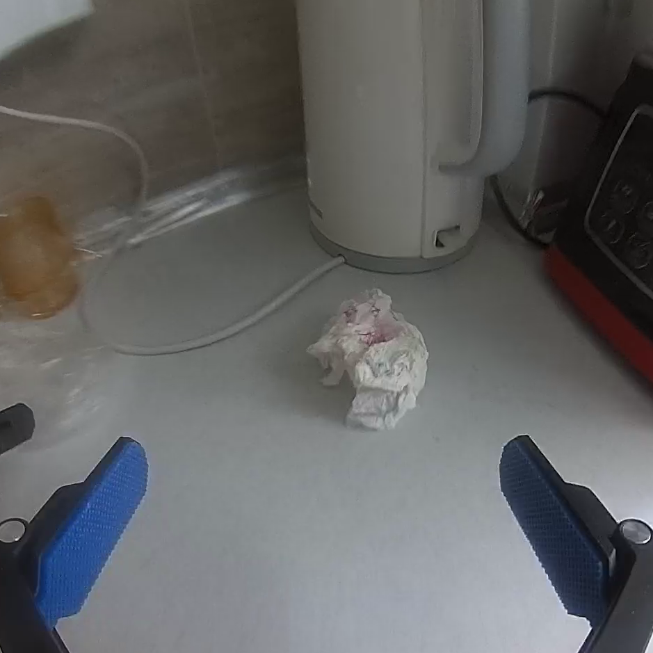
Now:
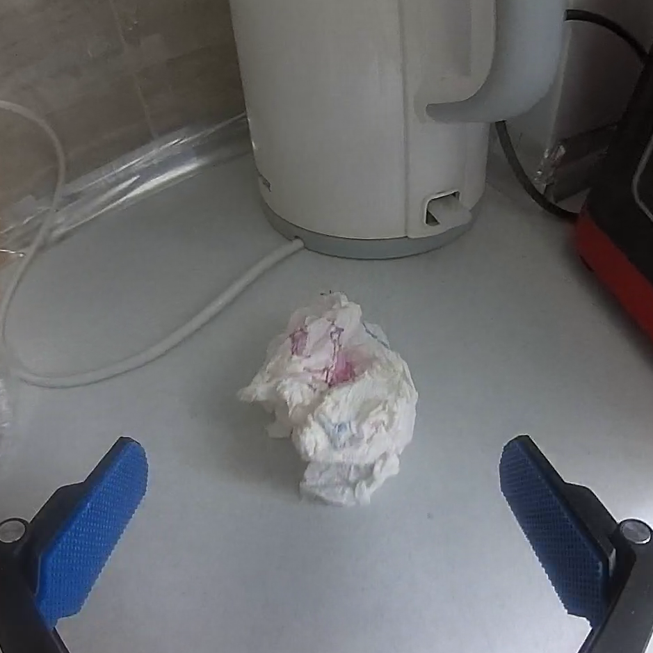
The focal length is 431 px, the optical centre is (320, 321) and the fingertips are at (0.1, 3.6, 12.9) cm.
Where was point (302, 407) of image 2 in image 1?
[354, 354]
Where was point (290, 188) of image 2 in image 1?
[337, 215]
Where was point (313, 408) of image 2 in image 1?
[361, 354]
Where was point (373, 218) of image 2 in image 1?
[397, 241]
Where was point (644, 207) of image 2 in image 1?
[592, 235]
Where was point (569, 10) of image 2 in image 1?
[542, 90]
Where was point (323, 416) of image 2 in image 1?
[369, 357]
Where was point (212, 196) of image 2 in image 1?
[267, 221]
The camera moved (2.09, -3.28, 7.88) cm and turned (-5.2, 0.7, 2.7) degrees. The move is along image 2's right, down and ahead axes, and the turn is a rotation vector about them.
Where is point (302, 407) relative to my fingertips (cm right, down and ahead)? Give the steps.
Same point in image 1: (354, 354)
Lens distortion: small
Without the rotation = (354, 354) rotated by (5.2, -0.7, -2.7) degrees = (349, 313)
Parallax in y = 313 - 407 = -94 px
Pixels from centre = 313 - 321 = -8 px
Depth = (focal length * move down - pixels from centre * move ahead) / parallax = (431 * (-3.28) - (-8) * 7.88) / (-94) = (-1413.68 - (-63.04)) / (-94) = -1350.64 / (-94) = 14.4 cm
Right of the camera = (x - centre x) * depth / focal length = (302 - 320) * 14.4 / 431 = -0.6 cm
Down from the camera = (y - centre y) * depth / focal length = (407 - 321) * 14.4 / 431 = 2.9 cm
From the fingertips = (right, down, depth) - fingertips = (-0.6, 2.9, 14.4) - (0.1, 3.6, 12.9) = (-0.7, -0.7, 1.5) cm
If I closed now, would that point be between the fingertips? no
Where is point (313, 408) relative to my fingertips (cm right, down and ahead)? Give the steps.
Same point in image 1: (361, 354)
Lens distortion: small
Without the rotation = (361, 354) rotated by (5.2, -0.7, -2.7) degrees = (356, 313)
Parallax in y = 313 - 408 = -95 px
Pixels from centre = 313 - 321 = -8 px
Depth = (focal length * move down - pixels from centre * move ahead) / parallax = (431 * (-3.28) - (-8) * 7.88) / (-95) = (-1413.68 - (-63.04)) / (-95) = -1350.64 / (-95) = 14.2 cm
Right of the camera = (x - centre x) * depth / focal length = (313 - 320) * 14.2 / 431 = -0.2 cm
Down from the camera = (y - centre y) * depth / focal length = (408 - 321) * 14.2 / 431 = 2.9 cm
From the fingertips = (right, down, depth) - fingertips = (-0.2, 2.9, 14.2) - (0.1, 3.6, 12.9) = (-0.3, -0.7, 1.3) cm
If I closed now, would that point be between the fingertips? maybe
